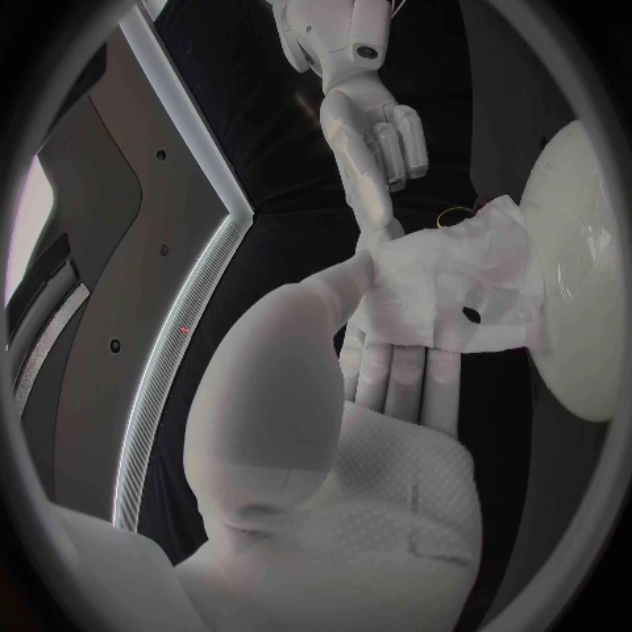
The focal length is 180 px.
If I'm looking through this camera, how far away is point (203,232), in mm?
1101mm.
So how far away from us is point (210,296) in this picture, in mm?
1178mm.
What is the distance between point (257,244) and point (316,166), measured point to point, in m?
0.59m.
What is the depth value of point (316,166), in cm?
98cm.
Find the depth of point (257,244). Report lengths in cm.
119cm.
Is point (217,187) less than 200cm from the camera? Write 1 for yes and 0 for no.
1
